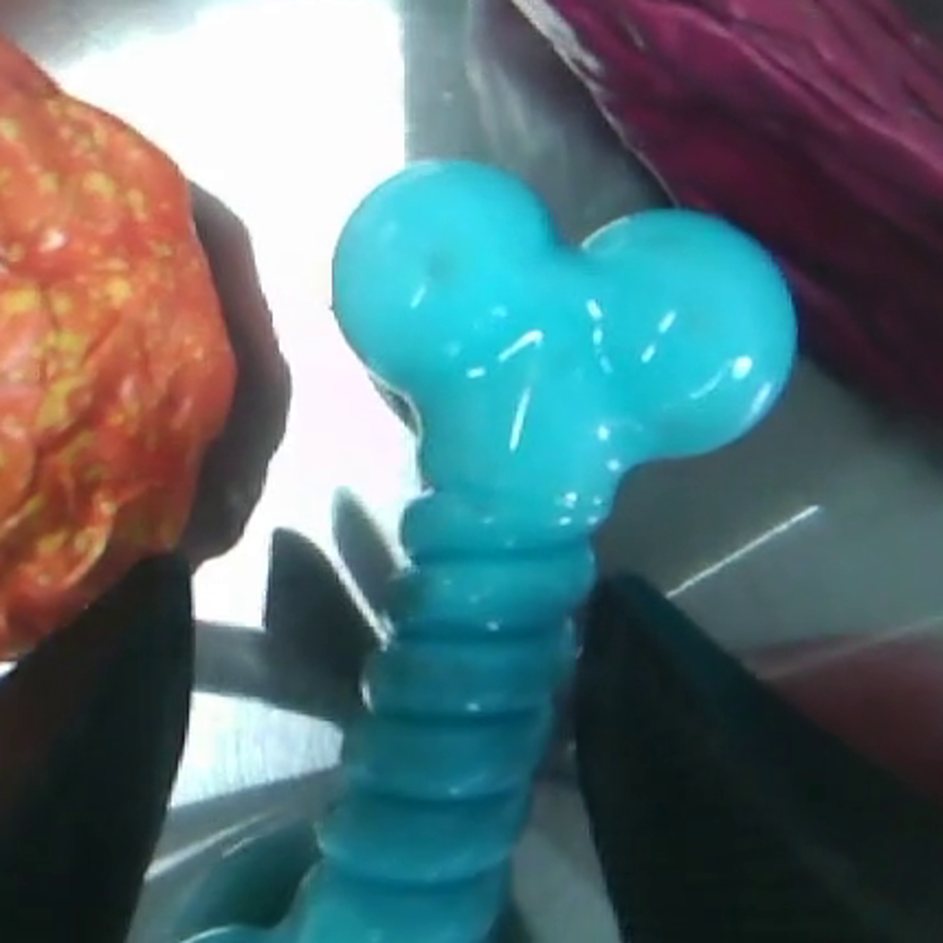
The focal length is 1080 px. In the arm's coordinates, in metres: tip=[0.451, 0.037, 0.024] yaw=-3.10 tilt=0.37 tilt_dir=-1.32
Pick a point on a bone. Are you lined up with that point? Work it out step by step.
Bone: pixel (493, 634)
Spot straight below the gripper: (384, 657)
Offset right in the picture ~ 0.012 m
Offset up in the picture ~ 0.003 m
Picture right, in the arm's axes = (cos(yaw), sin(yaw)) = (cos(-3.10), sin(-3.10)) = (-0.999, -0.042)
Picture up, in the arm's axes = (-sin(yaw), cos(yaw)) = (0.042, -0.999)
Move = offset right * picture right + offset up * picture up = 0.012 * (-0.999, -0.042) + 0.003 * (0.042, -0.999) = (-0.012, -0.004) m
New position = tip + move = (0.451, 0.037) + (-0.012, -0.004) = (0.439, 0.033) m
Distance to move = sqrt((-0.012)**2 + (-0.004)**2) = 0.013 m
Lined up (within 0.02 m)? 0.013 < 0.02, so yes
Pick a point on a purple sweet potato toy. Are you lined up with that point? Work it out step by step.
Purple sweet potato toy: pixel (810, 174)
Spot straight below the gripper: (384, 657)
Offset right in the picture ~ 0.048 m
Offset up in the picture ~ 0.058 m
Picture right, in the arm's axes = (cos(yaw), sin(yaw)) = (cos(-3.10), sin(-3.10)) = (-0.999, -0.042)
Picture up, in the arm's axes = (-sin(yaw), cos(yaw)) = (0.042, -0.999)
Move = offset right * picture right + offset up * picture up = 0.048 * (-0.999, -0.042) + 0.058 * (0.042, -0.999) = (-0.046, -0.060) m
New position = tip + move = (0.451, 0.037) + (-0.046, -0.060) = (0.405, -0.023) m
Distance to move = sqrt((-0.046)**2 + (-0.060)**2) = 0.076 m
Lined up (within 0.02 m)? 0.076 >= 0.02, so no
